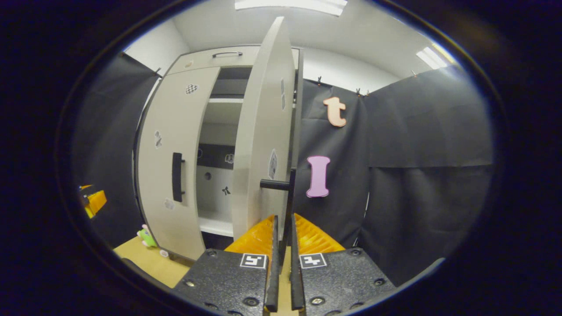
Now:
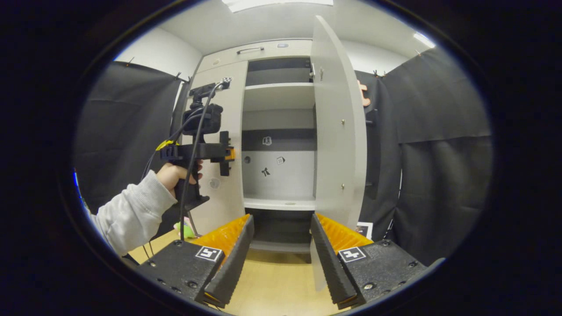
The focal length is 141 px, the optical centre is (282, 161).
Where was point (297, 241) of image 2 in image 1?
hidden
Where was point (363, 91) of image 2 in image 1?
[341, 110]
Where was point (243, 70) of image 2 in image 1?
[212, 78]
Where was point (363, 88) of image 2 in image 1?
[341, 107]
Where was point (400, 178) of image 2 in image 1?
[366, 201]
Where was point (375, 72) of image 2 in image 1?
[357, 90]
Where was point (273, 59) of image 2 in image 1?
[249, 68]
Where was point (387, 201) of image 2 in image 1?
[351, 221]
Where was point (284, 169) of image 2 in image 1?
hidden
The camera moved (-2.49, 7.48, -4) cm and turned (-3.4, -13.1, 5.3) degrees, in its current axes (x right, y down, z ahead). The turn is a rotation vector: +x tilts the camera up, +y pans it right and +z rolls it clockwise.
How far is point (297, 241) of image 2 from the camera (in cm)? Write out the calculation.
In image 1: hidden, so can't triangulate
Estimated depth ≈ 54.6 cm
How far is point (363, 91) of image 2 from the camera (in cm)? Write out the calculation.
In image 1: (341, 110)
Lens distortion: too large to triangulate
Estimated depth ≈ 84.5 cm
